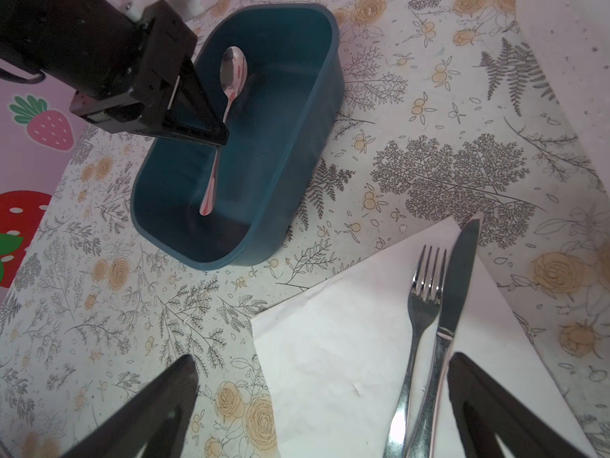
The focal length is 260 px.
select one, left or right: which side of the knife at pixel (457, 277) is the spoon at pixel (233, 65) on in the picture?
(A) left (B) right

(A)

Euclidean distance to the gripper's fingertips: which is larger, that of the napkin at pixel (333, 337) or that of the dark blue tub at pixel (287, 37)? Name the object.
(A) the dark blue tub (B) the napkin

(A)

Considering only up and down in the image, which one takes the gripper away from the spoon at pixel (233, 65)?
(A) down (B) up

(A)

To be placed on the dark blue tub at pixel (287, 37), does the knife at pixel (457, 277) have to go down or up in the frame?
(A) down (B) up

(B)

